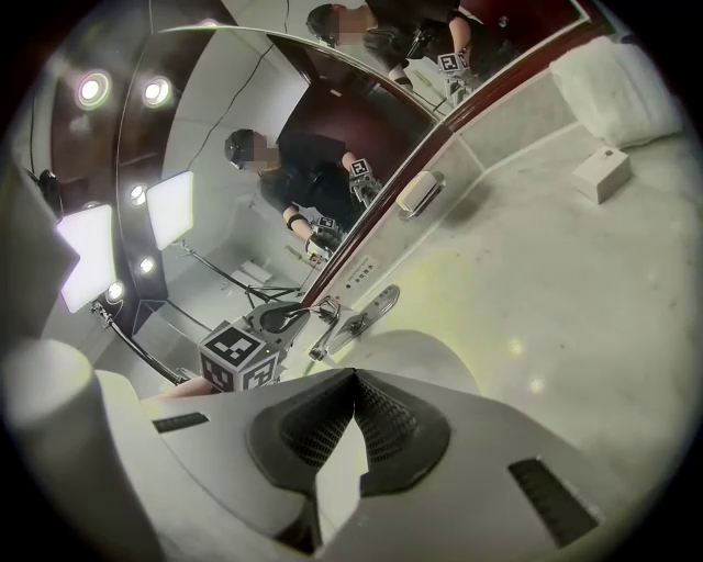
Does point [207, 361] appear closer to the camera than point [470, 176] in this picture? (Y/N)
Y.
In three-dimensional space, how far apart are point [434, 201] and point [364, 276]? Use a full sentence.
Going straight from point [434, 201] to point [364, 276] covers 23.6 cm.
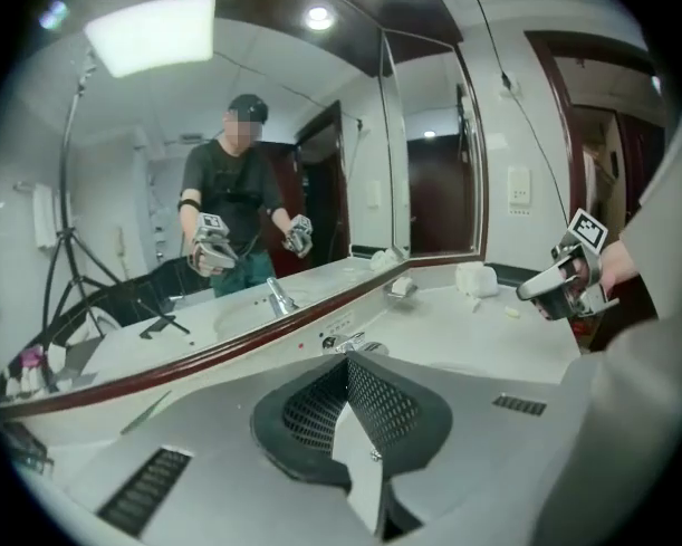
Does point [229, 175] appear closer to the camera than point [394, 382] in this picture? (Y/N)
N.
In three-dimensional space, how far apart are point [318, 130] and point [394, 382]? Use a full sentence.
Going straight from point [318, 130] to point [394, 382] covers 174.0 cm.
